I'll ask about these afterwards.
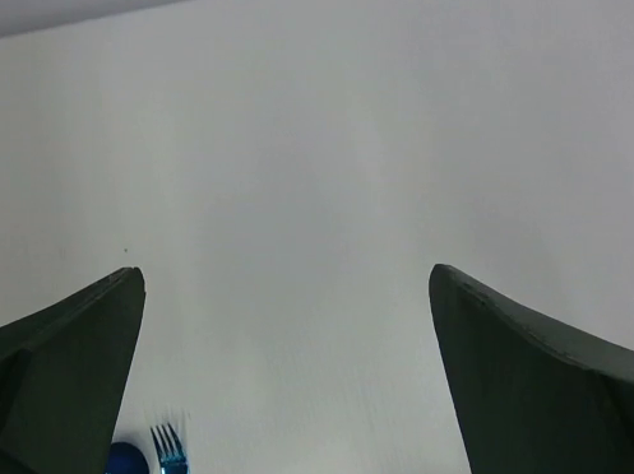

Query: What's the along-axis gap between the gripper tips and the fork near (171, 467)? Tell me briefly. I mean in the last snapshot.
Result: Around 2.6 cm forward.
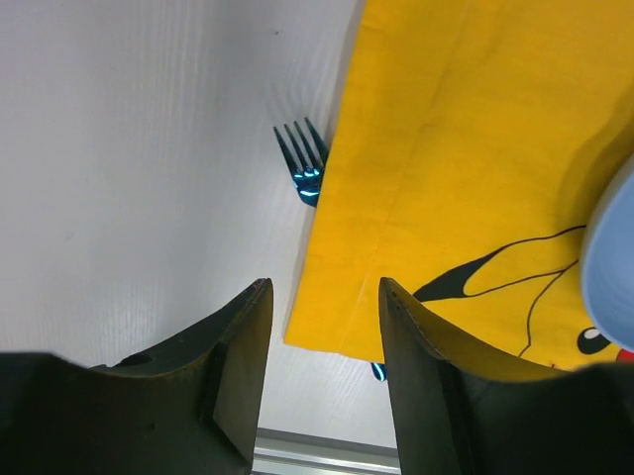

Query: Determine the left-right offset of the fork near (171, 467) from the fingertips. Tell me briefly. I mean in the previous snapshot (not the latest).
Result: Around 9.8 cm to the left.
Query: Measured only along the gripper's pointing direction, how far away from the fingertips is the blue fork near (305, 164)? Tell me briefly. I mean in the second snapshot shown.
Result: Roughly 8.0 cm ahead of the tips.
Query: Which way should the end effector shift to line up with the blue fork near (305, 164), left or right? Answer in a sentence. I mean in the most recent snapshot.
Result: For the blue fork near (305, 164), it's left.
